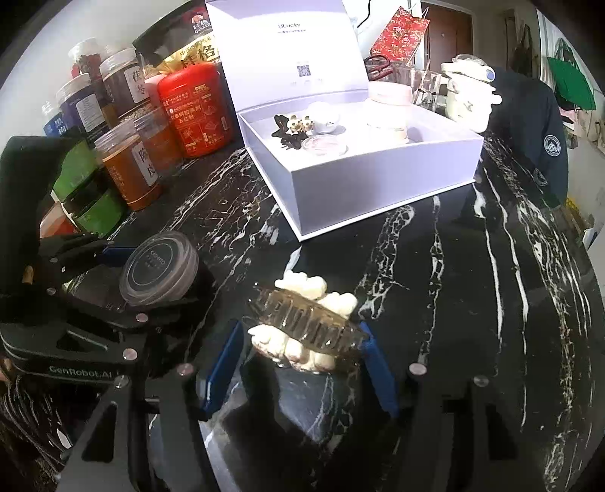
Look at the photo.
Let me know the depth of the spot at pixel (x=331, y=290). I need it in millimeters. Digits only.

147

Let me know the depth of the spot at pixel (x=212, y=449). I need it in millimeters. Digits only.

91

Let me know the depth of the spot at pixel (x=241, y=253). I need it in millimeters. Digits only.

179

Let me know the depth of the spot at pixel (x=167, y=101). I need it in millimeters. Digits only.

242

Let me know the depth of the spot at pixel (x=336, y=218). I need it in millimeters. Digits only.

175

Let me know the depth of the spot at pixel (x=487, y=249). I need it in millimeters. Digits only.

147

